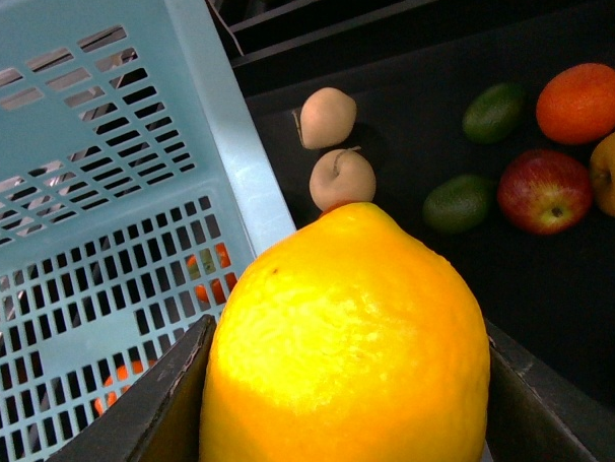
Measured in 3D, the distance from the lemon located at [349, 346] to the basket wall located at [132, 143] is 10.2 inches.
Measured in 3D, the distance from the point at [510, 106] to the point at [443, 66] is 5.9 inches.
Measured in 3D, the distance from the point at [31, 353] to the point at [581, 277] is 19.5 inches.
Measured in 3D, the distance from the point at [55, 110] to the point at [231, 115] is 5.5 inches.
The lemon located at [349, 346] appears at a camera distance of 2.7 inches.
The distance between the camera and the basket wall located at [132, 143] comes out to 10.9 inches.
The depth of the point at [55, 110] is 9.2 inches.
